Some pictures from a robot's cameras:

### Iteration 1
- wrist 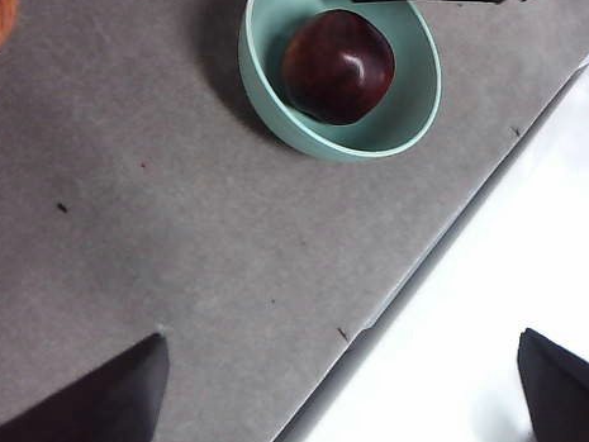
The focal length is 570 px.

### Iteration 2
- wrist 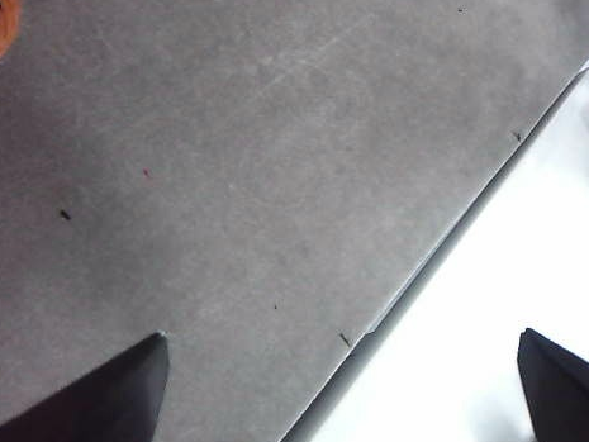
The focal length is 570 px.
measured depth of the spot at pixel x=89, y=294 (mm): 277
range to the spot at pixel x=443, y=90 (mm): 404
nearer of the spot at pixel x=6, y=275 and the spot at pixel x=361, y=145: spot at pixel x=6, y=275
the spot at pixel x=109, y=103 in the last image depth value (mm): 301
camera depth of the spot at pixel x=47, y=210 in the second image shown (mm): 278
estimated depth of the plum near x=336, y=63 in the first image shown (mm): 299
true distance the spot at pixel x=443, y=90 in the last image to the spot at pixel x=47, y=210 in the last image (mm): 269
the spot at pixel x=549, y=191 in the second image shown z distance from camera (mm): 422
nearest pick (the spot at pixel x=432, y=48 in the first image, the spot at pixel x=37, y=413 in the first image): spot at pixel x=37, y=413 in the first image
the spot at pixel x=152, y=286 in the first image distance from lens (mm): 289
